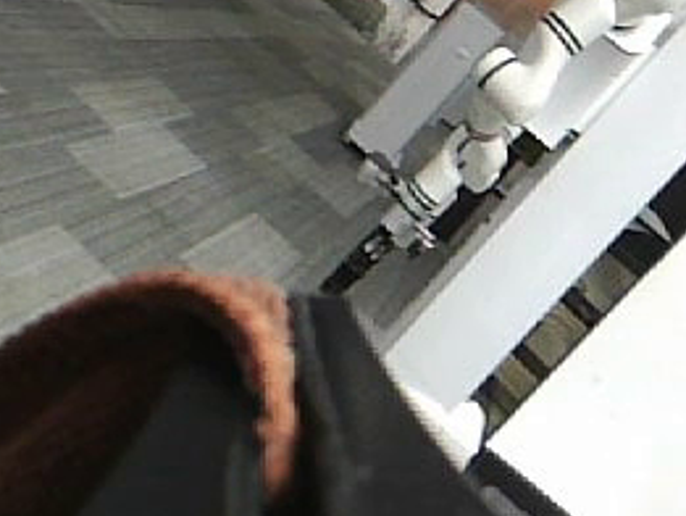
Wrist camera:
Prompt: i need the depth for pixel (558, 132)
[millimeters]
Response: About 1865 millimeters from the camera.

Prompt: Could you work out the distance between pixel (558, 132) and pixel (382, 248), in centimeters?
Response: About 35 centimeters, straight-line.

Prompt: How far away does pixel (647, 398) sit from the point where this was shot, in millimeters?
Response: I'd estimate 3134 millimeters.

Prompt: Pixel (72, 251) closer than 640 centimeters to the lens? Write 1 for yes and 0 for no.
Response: 1

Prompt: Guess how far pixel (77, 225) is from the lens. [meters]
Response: I'd say 3.34 meters.

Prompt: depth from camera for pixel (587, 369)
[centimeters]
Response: Roughly 322 centimeters.

